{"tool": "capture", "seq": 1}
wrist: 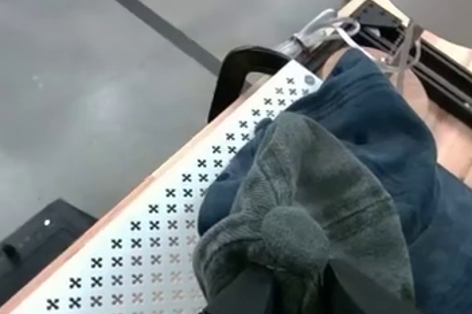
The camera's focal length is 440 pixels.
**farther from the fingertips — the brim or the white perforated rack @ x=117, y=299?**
the brim

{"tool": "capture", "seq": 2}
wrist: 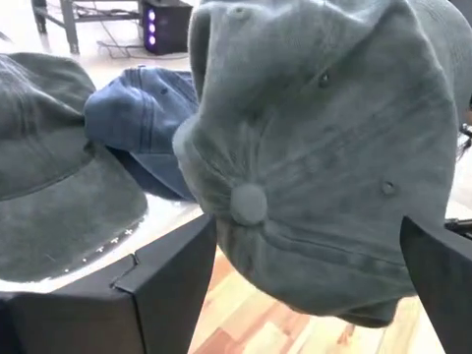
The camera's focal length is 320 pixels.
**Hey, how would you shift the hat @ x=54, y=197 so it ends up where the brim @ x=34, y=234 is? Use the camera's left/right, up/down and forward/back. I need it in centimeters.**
1.1 cm left, 2.9 cm down, 0.7 cm back

